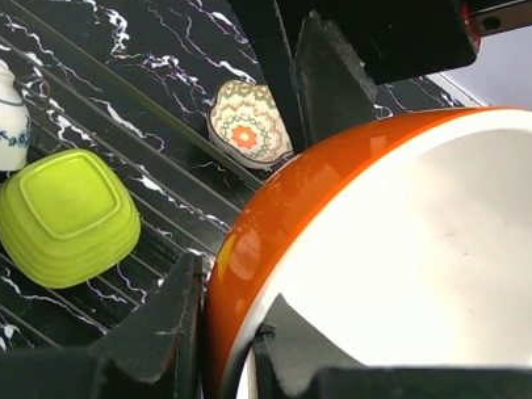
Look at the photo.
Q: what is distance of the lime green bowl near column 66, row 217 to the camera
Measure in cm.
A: 36.3 centimetres
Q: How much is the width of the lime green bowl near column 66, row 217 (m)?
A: 0.095 metres
